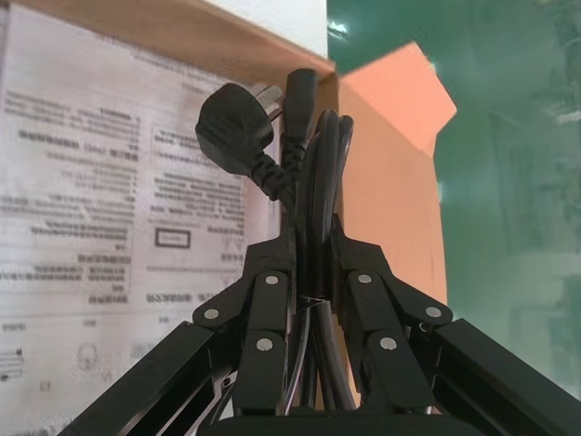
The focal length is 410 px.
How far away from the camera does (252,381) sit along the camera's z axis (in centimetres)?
7.6

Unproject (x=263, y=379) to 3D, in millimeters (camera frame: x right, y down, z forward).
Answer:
(-5, 31, 76)

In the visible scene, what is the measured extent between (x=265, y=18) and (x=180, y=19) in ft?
0.316

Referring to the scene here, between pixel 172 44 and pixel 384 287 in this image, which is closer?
pixel 384 287

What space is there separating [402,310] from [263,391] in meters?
0.043

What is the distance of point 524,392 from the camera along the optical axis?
7.6 cm

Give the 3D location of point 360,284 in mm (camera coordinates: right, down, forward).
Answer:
(18, 17, 107)

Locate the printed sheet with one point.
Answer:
(77, 201)

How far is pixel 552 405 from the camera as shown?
7.3cm

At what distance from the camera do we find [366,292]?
0.104 metres

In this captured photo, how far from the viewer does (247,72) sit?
0.814ft

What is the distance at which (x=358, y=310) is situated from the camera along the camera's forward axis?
0.316 feet

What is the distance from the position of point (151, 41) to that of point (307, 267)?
161mm

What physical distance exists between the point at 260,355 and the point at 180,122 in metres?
0.178

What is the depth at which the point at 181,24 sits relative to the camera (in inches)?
8.17

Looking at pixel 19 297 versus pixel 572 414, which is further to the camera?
pixel 19 297

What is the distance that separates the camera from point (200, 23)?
0.209 meters

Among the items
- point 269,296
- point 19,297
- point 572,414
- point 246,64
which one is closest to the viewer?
point 572,414
